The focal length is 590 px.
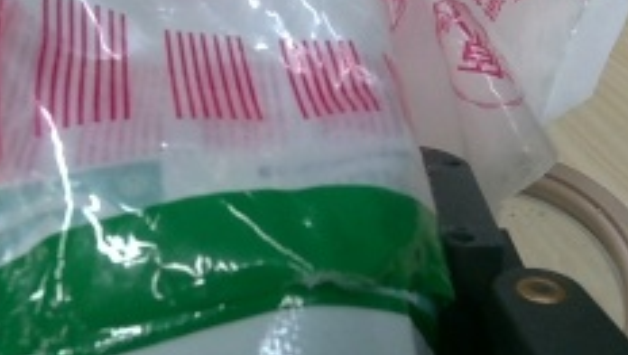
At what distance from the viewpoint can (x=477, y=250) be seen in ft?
0.263

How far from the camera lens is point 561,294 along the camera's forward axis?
7.0 centimetres

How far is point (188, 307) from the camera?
60 millimetres

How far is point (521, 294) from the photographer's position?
70 millimetres

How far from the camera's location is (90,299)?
6.0 centimetres

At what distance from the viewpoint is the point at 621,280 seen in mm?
137

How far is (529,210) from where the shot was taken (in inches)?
6.24

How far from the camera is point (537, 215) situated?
15.7 cm
